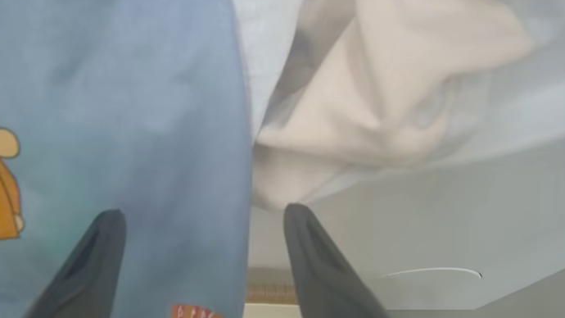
Between the point at <318, 271> and the point at <544, 68>, the one lying at greater depth is the point at <544, 68>.
Subtracting the depth of the point at <463, 166> from that of the point at <371, 264> gives 0.091 m.
Relative to the camera, the point at <404, 181> sits at a depth of 0.169 m.
Of the point at <514, 164> and the point at <563, 292>, the one sitting further away is the point at <563, 292>.
The point at <463, 166> and the point at <318, 271> are 0.104 m apart.
